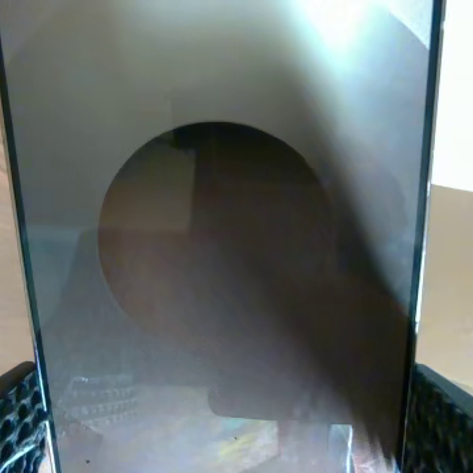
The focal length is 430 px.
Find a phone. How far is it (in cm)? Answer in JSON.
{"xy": [218, 120], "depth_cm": 8.3}
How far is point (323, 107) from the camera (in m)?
0.081
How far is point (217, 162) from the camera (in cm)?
8.4
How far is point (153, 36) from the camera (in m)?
0.079
